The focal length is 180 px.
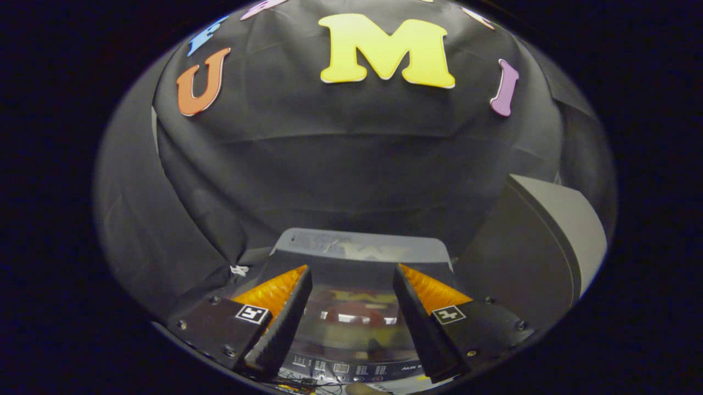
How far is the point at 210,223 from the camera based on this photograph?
67.2 centimetres

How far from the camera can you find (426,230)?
76.2 cm

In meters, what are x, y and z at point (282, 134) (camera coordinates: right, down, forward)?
(-0.221, -0.225, 0.464)

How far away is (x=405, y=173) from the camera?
56.4cm

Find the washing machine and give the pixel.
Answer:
(351, 323)

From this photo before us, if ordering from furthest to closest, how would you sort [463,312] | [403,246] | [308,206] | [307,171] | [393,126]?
[308,206], [307,171], [393,126], [403,246], [463,312]

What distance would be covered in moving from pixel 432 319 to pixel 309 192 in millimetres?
601

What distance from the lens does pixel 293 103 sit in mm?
400

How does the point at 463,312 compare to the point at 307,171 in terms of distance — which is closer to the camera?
the point at 463,312

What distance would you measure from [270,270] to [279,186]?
39.7cm

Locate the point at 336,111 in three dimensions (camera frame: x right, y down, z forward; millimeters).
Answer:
(-53, -274, 423)

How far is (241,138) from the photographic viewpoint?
0.459m

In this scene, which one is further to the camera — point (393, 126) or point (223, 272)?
point (223, 272)

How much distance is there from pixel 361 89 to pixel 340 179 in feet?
1.101

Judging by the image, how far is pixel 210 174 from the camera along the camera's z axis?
21.33 inches

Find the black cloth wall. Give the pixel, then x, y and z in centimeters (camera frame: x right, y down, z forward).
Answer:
(340,164), at (-4.9, -12.4, 54.4)

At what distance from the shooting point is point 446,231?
77.0 centimetres

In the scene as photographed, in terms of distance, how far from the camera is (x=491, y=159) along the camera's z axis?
0.516m

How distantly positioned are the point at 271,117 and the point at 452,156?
590mm
